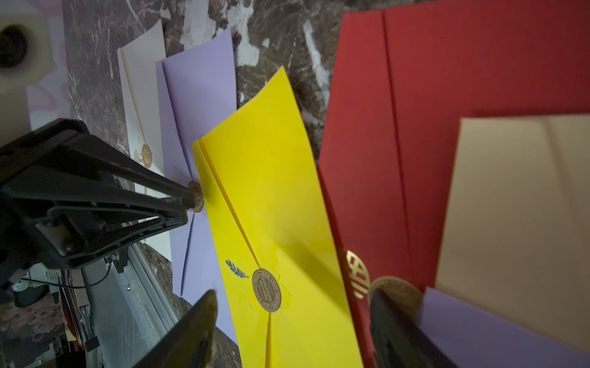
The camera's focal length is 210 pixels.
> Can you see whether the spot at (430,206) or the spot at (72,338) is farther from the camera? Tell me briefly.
The spot at (72,338) is farther.
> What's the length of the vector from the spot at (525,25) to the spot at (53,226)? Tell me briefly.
21.2 cm
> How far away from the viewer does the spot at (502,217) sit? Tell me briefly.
Looks like 6.6 cm.
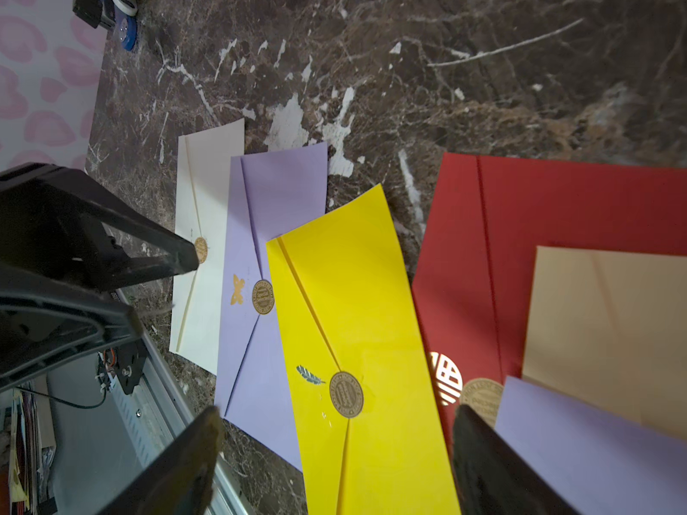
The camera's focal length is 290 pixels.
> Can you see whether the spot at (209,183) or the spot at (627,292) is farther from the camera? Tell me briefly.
The spot at (209,183) is farther.
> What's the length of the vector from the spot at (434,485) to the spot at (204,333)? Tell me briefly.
23.1 cm
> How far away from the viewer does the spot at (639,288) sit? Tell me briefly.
Looks like 11.4 cm.
